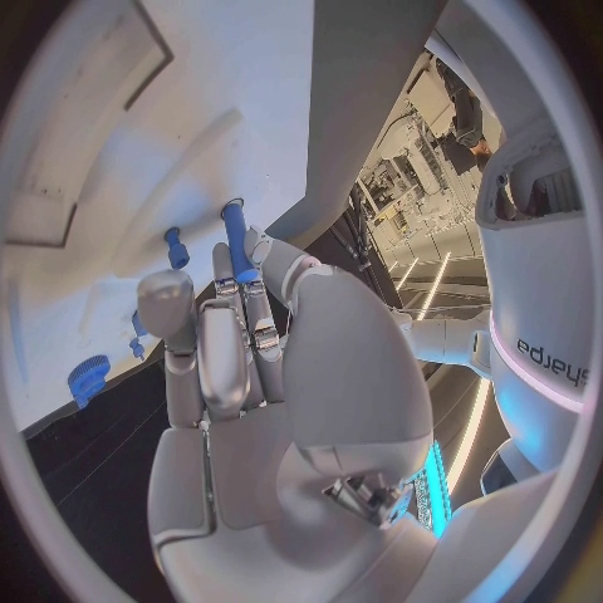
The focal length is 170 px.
**farther from camera: the long blue peg at 236,240 than the shorter blue peg at 175,246? Return a boolean.**
True

**How far away does the spot at pixel 334,226 sit from the point where this was shot, in millimeters? Digits only.**
661

**Depth order question: does the spot at pixel 309,148 come after the spot at pixel 199,199 going away from the camera? Return a boolean.**
True

**Where along the depth axis is the spot at pixel 352,143, counting from the camera, in millimeters? Digits only.**
178

**the spot at pixel 236,133 further from lens than the spot at pixel 156,393
Return a boolean.**
False

**Determine whether the spot at pixel 235,212 is positioned at a distance of less than 200mm from the camera. Return a boolean.**
True

